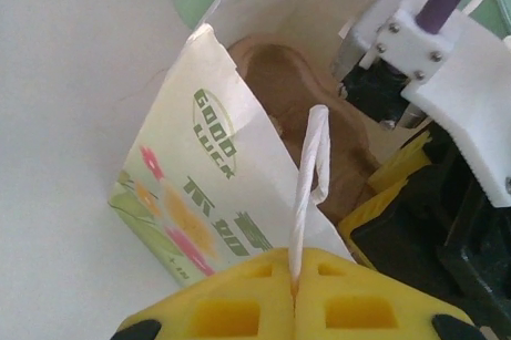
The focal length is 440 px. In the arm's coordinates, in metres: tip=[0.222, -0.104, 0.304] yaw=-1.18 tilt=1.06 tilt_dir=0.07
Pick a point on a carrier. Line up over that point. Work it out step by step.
Carrier: at (288, 83)
Where the gripper would land: (103, 338)
Offset right in the picture ≈ 0.053 m
Offset up in the picture ≈ 0.126 m
Picture right, in the arm's axes = (cos(yaw), sin(yaw)) = (cos(-1.18), sin(-1.18)) = (0.381, -0.925)
Picture up, in the arm's axes = (-sin(yaw), cos(yaw)) = (0.925, 0.381)
Move = offset right × picture right + offset up × picture up = 0.053 × (0.381, -0.925) + 0.126 × (0.925, 0.381) = (0.137, -0.001) m
Goal = tip + move = (0.222, -0.104) + (0.137, -0.001) = (0.359, -0.105) m
Length of the move = √(0.137² + (-0.001)²) = 0.137 m
Lined up to begin with (within 0.02 m)? 0.137 ≥ 0.02, so no
